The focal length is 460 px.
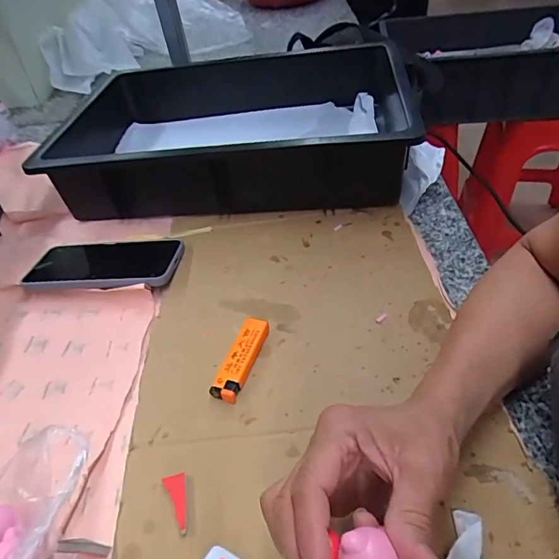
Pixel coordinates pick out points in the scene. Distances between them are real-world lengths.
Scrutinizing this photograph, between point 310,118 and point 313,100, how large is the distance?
36mm

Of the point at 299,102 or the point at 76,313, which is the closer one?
the point at 76,313

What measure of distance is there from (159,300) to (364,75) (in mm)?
498

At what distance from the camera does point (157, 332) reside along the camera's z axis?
433 mm

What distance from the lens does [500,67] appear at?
45.68 inches

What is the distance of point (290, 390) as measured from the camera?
37.5 centimetres

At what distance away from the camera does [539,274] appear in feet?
1.17

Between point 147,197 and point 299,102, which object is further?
point 299,102

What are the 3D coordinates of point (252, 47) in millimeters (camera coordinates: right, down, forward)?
(-65, -568, 1111)

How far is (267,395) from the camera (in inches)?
14.74

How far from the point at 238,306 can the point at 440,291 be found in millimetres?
198

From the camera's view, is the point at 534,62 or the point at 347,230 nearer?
the point at 347,230

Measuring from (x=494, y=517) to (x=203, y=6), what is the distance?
3.562 ft

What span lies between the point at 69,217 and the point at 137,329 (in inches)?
9.21

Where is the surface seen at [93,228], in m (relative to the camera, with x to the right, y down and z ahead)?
(-0.235, -0.064, 0.573)

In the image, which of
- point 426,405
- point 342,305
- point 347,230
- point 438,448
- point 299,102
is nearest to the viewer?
point 438,448

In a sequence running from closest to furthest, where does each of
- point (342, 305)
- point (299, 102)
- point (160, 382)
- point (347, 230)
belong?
point (160, 382)
point (342, 305)
point (347, 230)
point (299, 102)

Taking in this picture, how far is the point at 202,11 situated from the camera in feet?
3.33

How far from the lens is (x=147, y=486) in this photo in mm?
330

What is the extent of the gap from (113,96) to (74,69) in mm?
339

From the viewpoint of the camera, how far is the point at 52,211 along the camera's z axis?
593 mm

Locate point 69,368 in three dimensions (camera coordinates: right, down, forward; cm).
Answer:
(-19.3, 8.2, 41.8)

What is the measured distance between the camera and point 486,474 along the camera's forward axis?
0.31 m
